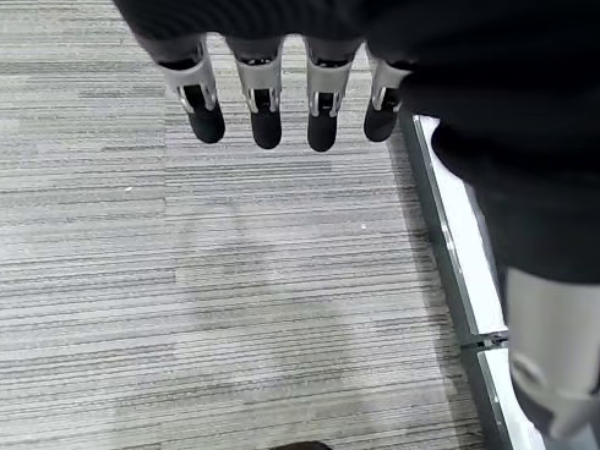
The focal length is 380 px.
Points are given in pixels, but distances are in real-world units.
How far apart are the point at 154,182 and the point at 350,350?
1.425 ft

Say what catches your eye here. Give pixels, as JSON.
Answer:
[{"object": "grey floor", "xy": [105, 281]}]

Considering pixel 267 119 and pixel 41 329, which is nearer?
pixel 267 119

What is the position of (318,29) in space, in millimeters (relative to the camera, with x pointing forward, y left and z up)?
(78, -4, 40)

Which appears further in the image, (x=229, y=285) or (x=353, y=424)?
(x=229, y=285)

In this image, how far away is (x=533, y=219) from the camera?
5.9cm

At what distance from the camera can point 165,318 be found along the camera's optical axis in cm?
58.5

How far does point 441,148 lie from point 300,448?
55.9 cm

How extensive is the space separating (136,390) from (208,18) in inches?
22.71

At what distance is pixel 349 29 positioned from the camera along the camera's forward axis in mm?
73

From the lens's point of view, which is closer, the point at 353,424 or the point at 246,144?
the point at 353,424

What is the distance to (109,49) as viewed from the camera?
0.793 metres

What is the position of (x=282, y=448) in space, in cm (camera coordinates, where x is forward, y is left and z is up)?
(52.7, 2.4, -30.8)

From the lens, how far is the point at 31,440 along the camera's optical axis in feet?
1.673

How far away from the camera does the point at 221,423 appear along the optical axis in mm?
535

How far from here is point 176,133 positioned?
0.725m

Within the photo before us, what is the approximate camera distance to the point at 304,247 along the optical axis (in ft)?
2.137

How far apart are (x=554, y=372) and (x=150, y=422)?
0.558 meters
